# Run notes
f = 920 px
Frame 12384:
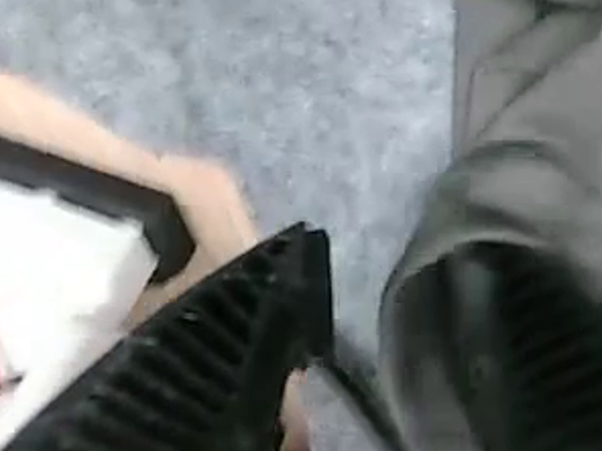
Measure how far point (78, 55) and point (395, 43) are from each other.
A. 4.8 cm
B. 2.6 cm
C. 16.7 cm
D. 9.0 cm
A
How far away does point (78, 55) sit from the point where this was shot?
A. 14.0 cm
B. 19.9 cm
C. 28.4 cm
A
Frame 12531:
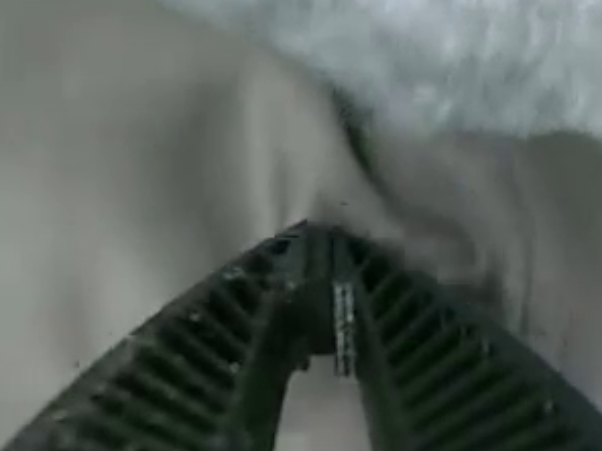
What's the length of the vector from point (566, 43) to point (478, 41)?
1.3 cm
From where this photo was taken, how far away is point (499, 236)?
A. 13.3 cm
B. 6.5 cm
A
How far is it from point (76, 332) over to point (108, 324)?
0.6 cm
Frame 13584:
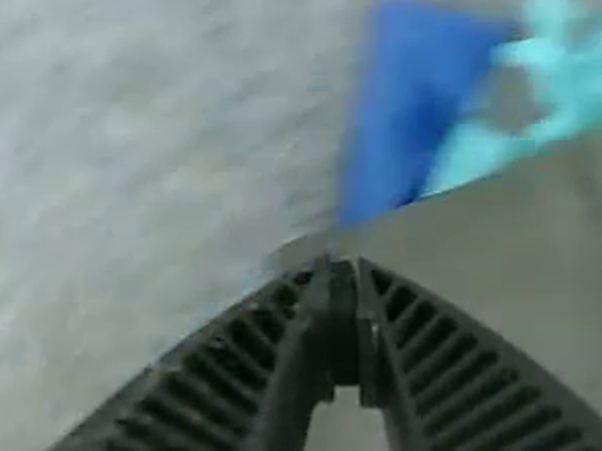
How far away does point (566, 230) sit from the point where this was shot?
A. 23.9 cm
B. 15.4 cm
A
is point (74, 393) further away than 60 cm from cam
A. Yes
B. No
B
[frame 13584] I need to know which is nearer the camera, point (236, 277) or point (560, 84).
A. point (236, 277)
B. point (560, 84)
B
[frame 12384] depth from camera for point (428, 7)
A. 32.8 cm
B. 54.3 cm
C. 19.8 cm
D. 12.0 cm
D
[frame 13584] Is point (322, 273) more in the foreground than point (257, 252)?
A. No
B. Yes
B
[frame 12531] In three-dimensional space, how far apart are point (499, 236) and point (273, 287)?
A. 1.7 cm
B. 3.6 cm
B
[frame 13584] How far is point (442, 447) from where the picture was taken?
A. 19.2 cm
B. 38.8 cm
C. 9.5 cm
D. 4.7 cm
C
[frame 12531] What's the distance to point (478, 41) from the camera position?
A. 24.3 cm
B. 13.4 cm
B
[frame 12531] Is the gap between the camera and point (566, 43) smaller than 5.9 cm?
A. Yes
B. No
B
